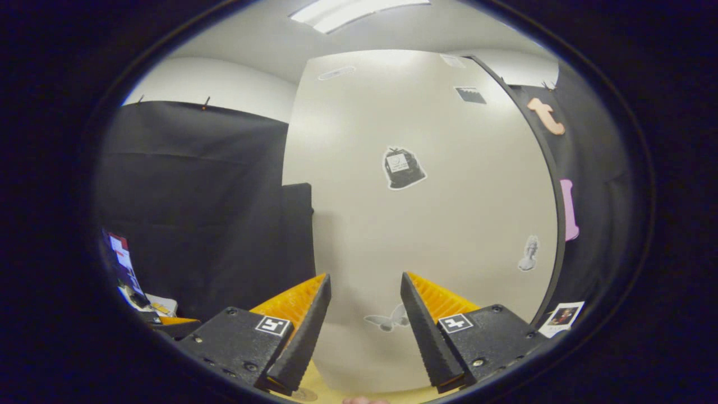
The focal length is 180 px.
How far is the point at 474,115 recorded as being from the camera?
0.180 metres

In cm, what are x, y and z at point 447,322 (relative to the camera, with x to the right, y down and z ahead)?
(4.3, 6.5, 6.3)

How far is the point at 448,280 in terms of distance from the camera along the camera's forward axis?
16.1 centimetres

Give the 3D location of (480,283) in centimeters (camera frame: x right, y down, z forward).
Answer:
(13.2, 9.7, 14.8)

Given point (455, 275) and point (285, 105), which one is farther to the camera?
point (285, 105)

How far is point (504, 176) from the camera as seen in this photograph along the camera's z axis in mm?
160

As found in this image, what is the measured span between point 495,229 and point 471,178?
70mm

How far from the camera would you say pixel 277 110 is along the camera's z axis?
118.5 cm

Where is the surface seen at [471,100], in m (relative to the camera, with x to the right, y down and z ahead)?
(0.165, -0.179, 0.184)

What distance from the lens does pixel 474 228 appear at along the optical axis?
16.4 centimetres

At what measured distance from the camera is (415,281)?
128 millimetres

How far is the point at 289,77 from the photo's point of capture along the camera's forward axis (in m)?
1.214

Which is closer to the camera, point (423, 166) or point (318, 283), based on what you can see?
point (318, 283)

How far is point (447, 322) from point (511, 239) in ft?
0.504

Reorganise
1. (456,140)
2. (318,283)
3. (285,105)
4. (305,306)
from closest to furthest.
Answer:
(305,306) → (318,283) → (456,140) → (285,105)

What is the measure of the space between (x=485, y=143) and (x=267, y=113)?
1.600 meters

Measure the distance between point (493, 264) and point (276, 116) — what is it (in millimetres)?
1586

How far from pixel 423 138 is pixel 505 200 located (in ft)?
0.428

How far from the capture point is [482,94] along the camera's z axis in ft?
0.586

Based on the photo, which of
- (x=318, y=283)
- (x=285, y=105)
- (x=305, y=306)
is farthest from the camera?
(x=285, y=105)

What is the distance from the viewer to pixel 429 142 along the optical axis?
0.195 metres

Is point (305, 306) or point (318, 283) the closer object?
point (305, 306)

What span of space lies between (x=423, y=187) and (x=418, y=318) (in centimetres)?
14.9
